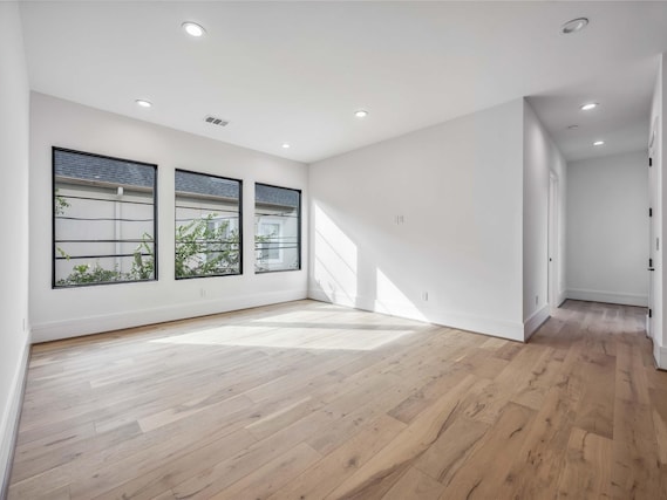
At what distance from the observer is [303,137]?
481 centimetres

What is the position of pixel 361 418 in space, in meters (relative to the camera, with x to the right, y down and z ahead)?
(0.18, 1.11, 2.03)

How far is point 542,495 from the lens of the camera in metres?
1.43

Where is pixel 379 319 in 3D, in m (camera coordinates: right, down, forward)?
(0.68, 1.04, 4.66)

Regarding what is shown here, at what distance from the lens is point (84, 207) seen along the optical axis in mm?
5859

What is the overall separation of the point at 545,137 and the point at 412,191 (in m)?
2.05

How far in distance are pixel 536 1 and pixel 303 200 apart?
4661 mm

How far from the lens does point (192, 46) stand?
8.49ft

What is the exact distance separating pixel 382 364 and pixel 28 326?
12.3 feet

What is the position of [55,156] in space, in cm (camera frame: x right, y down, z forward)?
(-325, -109, 350)

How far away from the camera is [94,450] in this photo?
5.49 ft

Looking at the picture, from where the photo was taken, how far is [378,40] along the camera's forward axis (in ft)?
8.39

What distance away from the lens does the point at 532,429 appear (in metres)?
1.95

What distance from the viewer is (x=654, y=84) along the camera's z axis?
3.32 m

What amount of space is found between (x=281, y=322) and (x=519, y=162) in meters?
3.63

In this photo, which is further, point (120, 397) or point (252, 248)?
point (252, 248)

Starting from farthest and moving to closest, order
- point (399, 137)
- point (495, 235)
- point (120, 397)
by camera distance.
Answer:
1. point (399, 137)
2. point (495, 235)
3. point (120, 397)

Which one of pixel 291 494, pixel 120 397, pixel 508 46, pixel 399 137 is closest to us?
pixel 291 494

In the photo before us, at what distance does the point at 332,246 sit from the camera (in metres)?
5.87

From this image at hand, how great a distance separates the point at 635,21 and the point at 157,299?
567 centimetres

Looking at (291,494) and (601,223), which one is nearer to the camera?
(291,494)

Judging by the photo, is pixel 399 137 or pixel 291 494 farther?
pixel 399 137

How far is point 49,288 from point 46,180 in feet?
4.03
